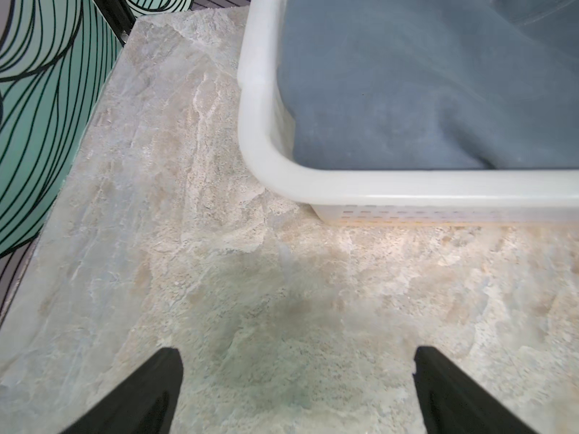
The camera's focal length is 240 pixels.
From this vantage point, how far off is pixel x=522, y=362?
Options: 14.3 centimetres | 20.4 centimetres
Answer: 14.3 centimetres
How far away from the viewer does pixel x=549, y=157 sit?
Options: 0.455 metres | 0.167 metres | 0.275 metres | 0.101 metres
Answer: 0.101 metres
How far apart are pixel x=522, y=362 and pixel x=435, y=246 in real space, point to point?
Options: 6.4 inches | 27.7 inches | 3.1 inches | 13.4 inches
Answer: 3.1 inches
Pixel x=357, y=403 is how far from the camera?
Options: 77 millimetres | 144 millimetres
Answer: 144 millimetres
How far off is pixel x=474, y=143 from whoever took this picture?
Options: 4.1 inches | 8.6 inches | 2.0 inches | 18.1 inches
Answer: 4.1 inches
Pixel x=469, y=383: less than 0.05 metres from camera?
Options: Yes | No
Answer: No
